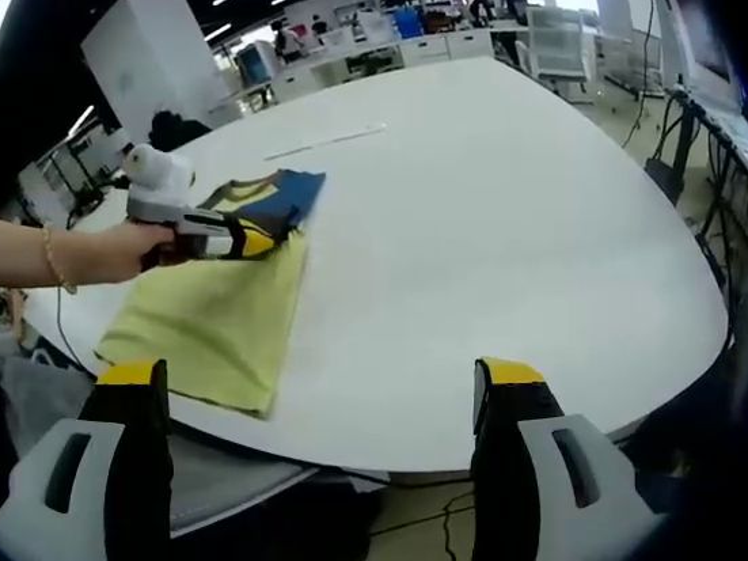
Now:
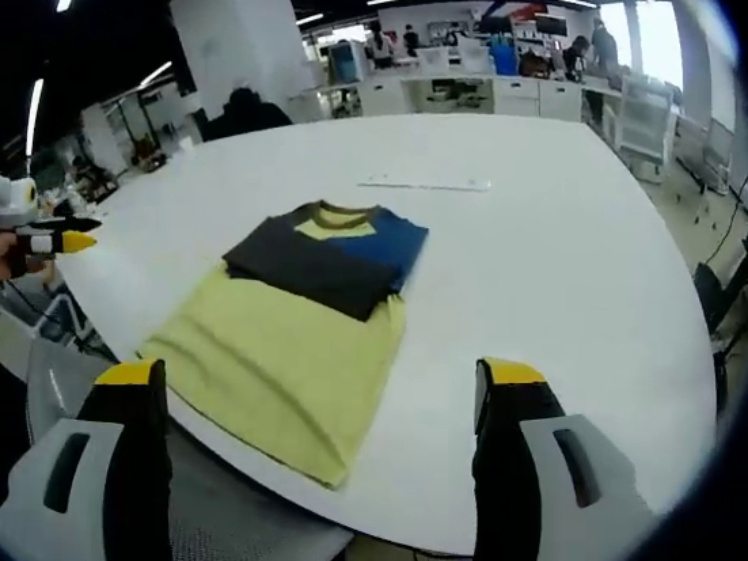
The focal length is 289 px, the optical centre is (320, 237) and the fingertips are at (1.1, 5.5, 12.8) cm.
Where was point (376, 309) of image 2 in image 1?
[280, 248]
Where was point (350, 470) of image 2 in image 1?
[275, 393]
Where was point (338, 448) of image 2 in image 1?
[261, 376]
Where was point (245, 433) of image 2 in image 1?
[183, 388]
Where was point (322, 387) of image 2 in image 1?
[241, 325]
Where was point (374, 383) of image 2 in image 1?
[284, 310]
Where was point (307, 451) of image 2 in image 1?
[234, 386]
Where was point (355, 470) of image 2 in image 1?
[280, 393]
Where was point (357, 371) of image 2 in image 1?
[269, 303]
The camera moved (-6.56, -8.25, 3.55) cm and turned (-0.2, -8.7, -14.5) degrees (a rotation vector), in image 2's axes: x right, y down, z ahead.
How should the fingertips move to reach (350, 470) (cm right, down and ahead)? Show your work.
Same point in image 1: (275, 393)
Lens distortion: too large to triangulate
Depth by eye ≈ 19.8 cm
Right of the camera ≈ 2.8 cm
Down from the camera ≈ 21.2 cm
From the fingertips = (right, down, depth) - fingertips = (2.8, 21.2, 19.8) - (1.1, 5.5, 12.8) = (1.7, 15.7, 7.0) cm
Between the fingers? no
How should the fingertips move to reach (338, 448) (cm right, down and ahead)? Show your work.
Same point in image 1: (261, 376)
Lens distortion: too large to triangulate
Depth by eye ≈ 21.5 cm
Right of the camera ≈ 1.7 cm
Down from the camera ≈ 19.6 cm
From the fingertips = (right, down, depth) - fingertips = (1.7, 19.6, 21.5) - (1.1, 5.5, 12.8) = (0.6, 14.1, 8.7) cm
Between the fingers? no
